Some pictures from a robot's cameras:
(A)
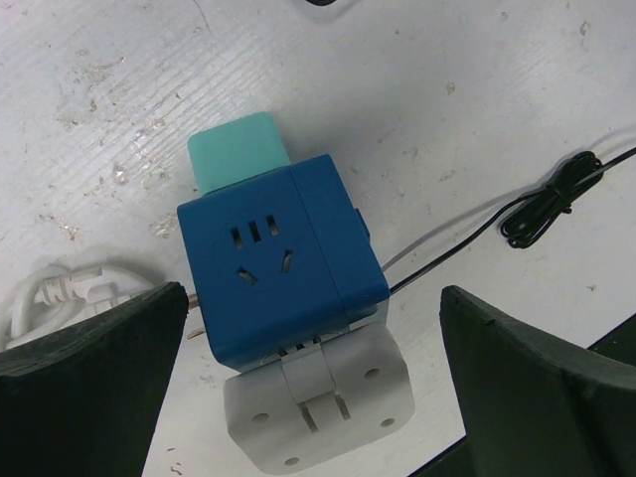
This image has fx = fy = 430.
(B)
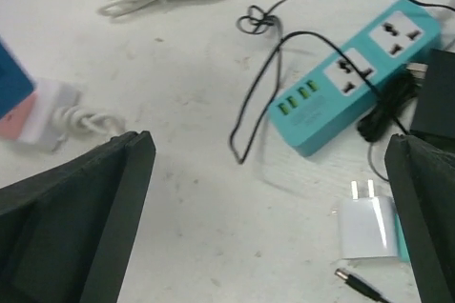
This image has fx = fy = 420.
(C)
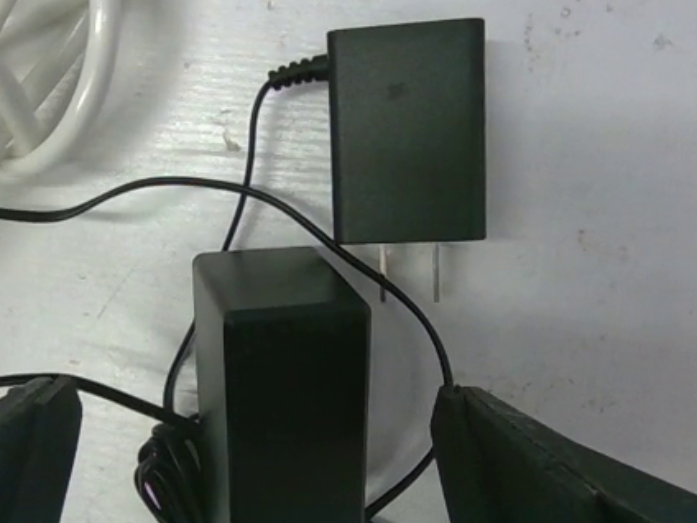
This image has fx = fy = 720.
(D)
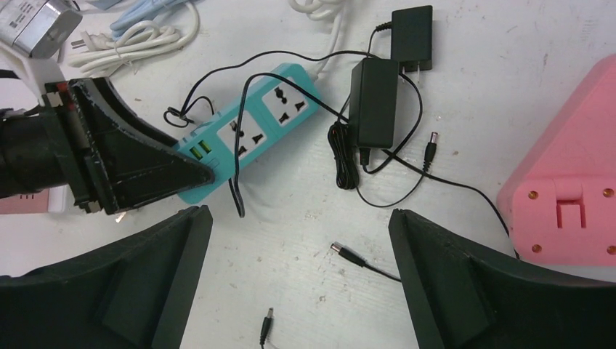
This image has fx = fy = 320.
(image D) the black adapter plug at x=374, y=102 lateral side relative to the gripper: Right
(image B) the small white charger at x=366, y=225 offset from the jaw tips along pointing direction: 3.6 cm
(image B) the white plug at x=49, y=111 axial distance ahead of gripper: 20.5 cm
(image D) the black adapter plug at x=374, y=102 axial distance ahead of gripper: 13.9 cm
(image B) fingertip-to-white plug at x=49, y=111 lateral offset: 25.9 cm to the left
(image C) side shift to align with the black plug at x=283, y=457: 0.6 cm to the right
